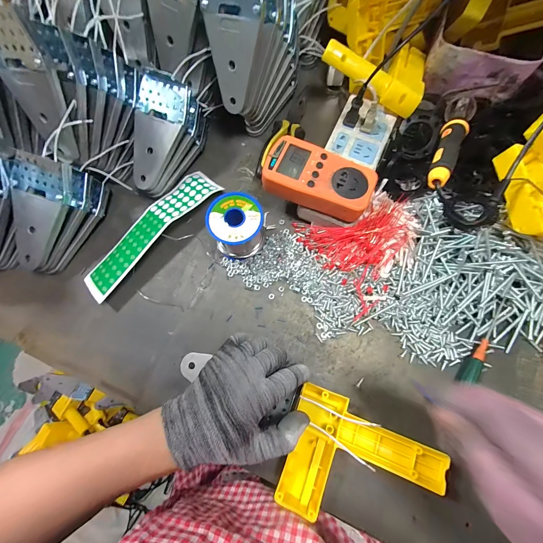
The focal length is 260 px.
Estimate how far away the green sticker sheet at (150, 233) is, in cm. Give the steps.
Opposite edges: (88, 291), (209, 178)
Actual size ≈ 22.6 cm
Size in the image = sqrt((209 - 88)^2 + (291 - 178)^2) = 166 px
Depth = focal length * actual size / size in the image = 260 * 22.6 / 166 = 35.4 cm
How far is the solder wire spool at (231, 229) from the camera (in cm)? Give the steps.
Opposite edges: (234, 192), (234, 258)
Actual size ≈ 8.5 cm
Size in the image = 258 - 192 = 66 px
Depth = focal length * actual size / size in the image = 260 * 8.5 / 66 = 33.5 cm
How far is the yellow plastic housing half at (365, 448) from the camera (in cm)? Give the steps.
Opposite edges: (283, 465), (450, 465)
Actual size ≈ 16.5 cm
Size in the image = 450 - 283 = 167 px
Depth = focal length * actual size / size in the image = 260 * 16.5 / 167 = 25.7 cm
